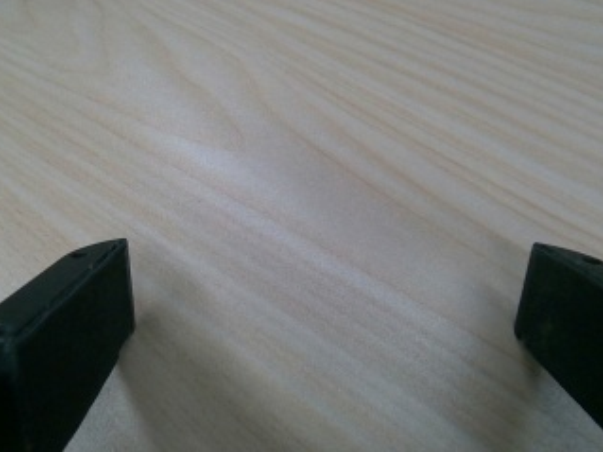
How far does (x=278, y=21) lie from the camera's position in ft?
0.487

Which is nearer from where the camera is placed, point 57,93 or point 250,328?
point 250,328

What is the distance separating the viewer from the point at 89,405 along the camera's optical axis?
0.214 ft

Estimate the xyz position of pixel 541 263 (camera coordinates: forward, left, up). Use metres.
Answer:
(0.081, -0.046, -0.007)

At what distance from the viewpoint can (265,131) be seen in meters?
0.125

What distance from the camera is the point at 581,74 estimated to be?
0.141 metres

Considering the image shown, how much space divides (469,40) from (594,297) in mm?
110

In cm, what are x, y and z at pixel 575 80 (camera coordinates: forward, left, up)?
(13.9, -9.1, 4.8)

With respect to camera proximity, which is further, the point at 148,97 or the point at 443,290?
the point at 148,97

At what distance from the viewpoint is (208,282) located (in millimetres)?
103

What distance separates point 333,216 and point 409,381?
45 millimetres

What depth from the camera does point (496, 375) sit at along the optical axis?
9.6 cm

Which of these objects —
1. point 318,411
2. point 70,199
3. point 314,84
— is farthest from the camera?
point 314,84

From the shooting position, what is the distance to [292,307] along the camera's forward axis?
101 millimetres

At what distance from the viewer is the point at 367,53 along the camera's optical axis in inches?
5.61

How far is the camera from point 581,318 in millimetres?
72

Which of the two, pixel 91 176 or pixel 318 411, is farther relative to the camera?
pixel 91 176

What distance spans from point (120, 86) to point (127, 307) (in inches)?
3.35

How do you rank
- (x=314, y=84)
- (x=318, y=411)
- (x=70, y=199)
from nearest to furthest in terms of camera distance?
(x=318, y=411) → (x=70, y=199) → (x=314, y=84)

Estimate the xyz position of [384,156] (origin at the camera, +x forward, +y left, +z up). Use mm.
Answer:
(123, -24, 21)

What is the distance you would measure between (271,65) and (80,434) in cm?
11.8

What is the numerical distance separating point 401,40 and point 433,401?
4.63 inches
